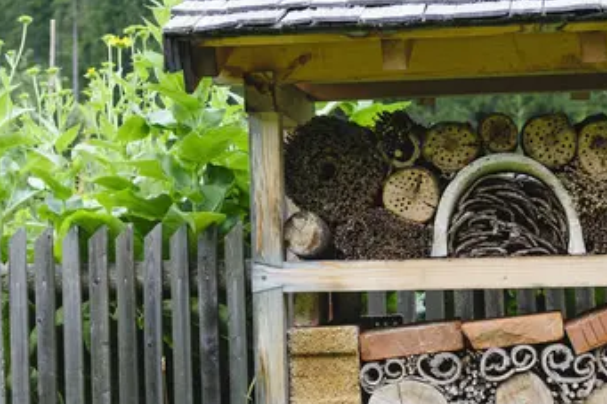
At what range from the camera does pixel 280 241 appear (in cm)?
521

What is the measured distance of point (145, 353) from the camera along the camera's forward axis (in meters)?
6.10

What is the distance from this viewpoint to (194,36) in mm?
4848

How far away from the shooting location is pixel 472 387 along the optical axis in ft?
17.1

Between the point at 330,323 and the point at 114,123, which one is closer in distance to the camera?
the point at 330,323

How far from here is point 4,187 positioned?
6.98 meters

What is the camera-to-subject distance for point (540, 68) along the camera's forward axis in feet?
17.2

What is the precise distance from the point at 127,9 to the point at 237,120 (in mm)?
30071

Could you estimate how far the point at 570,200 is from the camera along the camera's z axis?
5.10 meters

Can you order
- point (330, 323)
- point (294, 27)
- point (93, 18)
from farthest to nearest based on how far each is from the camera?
point (93, 18) > point (330, 323) > point (294, 27)

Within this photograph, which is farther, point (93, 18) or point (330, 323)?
point (93, 18)

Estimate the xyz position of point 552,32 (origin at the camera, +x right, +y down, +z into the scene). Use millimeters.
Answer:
(975, -660, 4962)

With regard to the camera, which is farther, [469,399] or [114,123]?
[114,123]

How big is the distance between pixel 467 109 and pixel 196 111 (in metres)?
17.2

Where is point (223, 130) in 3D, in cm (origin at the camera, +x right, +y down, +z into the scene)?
(-39, -35, 618)

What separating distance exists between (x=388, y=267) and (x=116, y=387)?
1875mm

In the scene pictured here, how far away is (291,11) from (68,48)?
33.6 metres

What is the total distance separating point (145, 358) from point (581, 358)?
2133 millimetres

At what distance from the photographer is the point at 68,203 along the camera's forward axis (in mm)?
6710

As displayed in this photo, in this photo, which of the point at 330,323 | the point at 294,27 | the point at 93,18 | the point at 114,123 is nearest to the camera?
the point at 294,27

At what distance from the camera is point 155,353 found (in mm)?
6048

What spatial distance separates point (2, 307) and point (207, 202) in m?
1.20

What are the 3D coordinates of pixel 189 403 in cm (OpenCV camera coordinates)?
(-55, 96, 601)
